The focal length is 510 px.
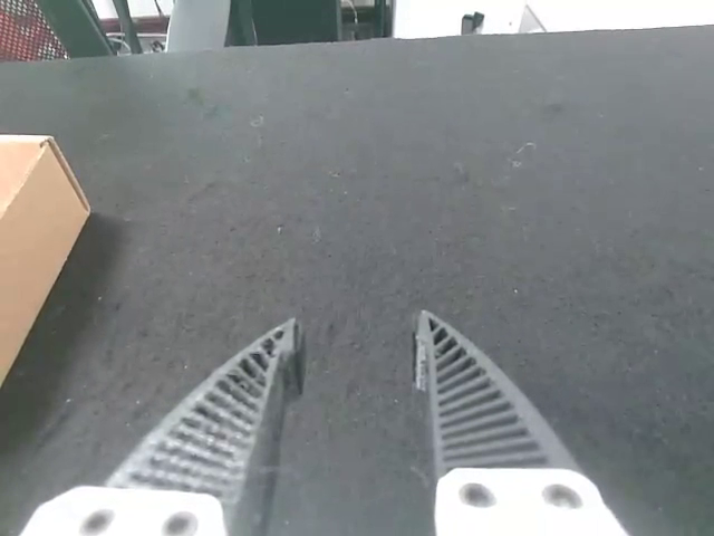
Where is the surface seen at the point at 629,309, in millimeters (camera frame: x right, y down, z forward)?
(131, 23, 238)

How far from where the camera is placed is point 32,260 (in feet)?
0.792

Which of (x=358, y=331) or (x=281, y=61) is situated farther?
(x=281, y=61)

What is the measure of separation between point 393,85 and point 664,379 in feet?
0.877

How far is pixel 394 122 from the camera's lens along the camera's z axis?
348 millimetres

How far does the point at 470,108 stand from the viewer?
35.7cm

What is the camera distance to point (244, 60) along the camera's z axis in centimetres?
41.4

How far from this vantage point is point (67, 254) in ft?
0.887

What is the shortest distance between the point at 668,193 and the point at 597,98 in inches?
4.07

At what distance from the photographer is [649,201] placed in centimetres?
28.7

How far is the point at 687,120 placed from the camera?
0.340m

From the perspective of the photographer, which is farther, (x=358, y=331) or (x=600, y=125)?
(x=600, y=125)

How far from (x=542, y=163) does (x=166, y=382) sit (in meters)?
0.247

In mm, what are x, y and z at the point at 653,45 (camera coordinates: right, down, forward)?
(249, -178, 414)

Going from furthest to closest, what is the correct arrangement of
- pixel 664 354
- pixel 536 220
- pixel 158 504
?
1. pixel 536 220
2. pixel 664 354
3. pixel 158 504

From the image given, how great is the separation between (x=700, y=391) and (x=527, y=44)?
0.315 metres

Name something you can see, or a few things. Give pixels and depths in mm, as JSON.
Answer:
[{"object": "box", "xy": [34, 223], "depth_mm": 242}]

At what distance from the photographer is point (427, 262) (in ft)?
0.855
